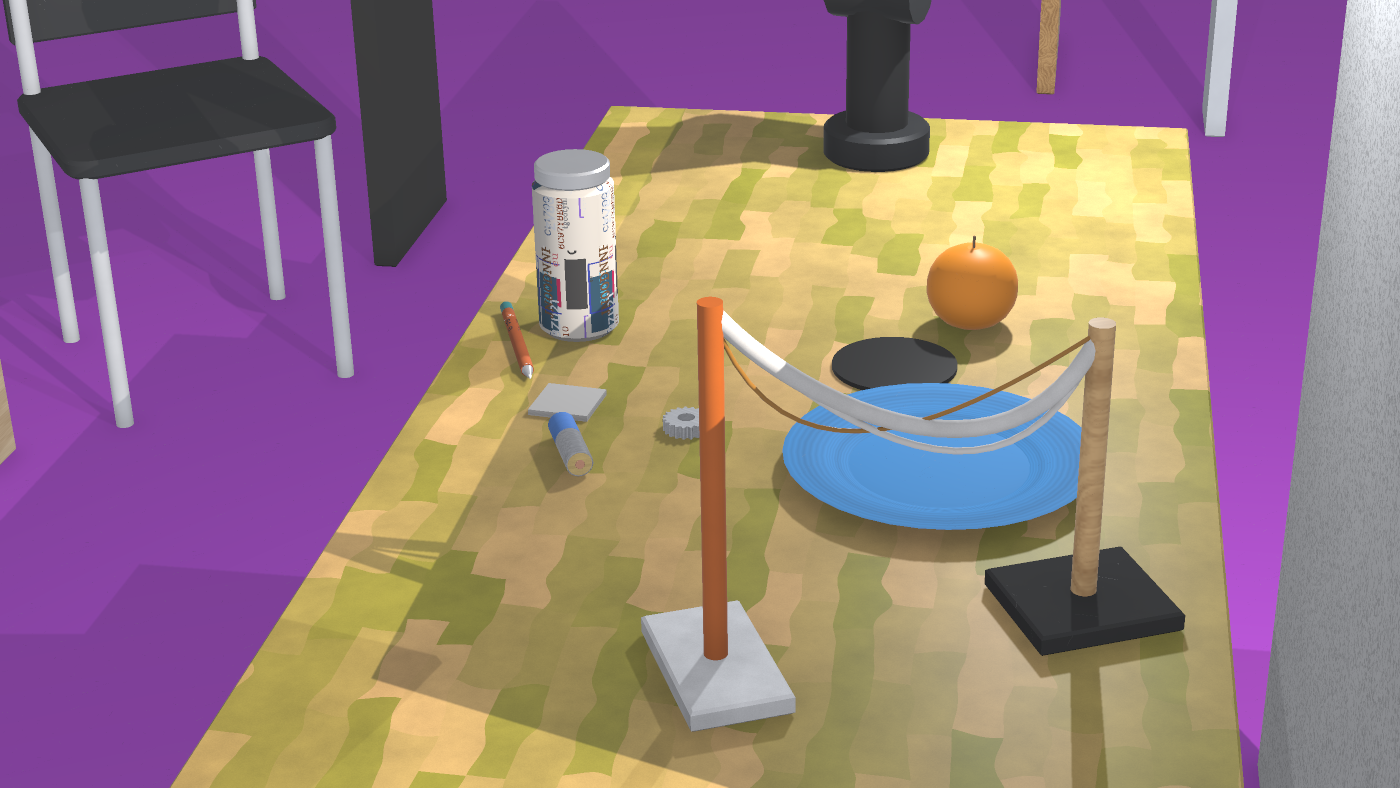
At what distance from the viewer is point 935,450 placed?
136.1cm

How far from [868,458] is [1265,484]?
71.43 inches

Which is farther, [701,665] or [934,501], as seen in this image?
[934,501]

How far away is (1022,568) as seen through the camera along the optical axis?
1.470 metres

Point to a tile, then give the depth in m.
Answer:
[567,401], 1.734 m

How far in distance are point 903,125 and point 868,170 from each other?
0.061 metres

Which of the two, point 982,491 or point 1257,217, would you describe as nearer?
point 982,491

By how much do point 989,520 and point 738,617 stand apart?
0.722 feet

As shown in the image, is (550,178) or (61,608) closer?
(550,178)

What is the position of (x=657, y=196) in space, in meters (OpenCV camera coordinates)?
(-0.042, -0.197, 2.156)

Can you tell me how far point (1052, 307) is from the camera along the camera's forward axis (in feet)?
6.220

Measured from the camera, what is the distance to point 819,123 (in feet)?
7.694

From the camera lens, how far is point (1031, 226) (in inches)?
81.37

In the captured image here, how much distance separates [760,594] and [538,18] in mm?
4305

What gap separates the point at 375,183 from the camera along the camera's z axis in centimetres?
405.3

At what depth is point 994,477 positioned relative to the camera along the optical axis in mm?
1610

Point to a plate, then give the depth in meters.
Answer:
(932,478), 1.610 meters

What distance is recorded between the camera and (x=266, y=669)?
140.2cm

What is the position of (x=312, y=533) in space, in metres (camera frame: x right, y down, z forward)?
(-0.576, 0.207, 3.213)
